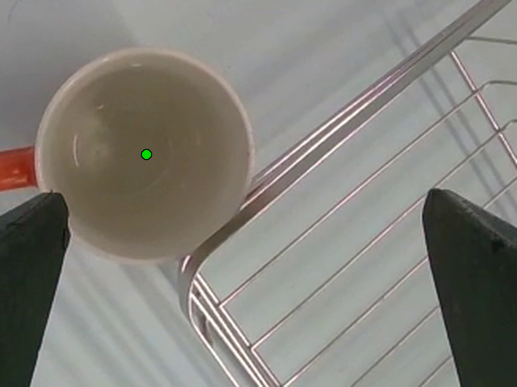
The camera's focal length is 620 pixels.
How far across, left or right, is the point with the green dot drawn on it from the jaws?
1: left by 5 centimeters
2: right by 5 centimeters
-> 1
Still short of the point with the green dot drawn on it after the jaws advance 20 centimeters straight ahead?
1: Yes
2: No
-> 2
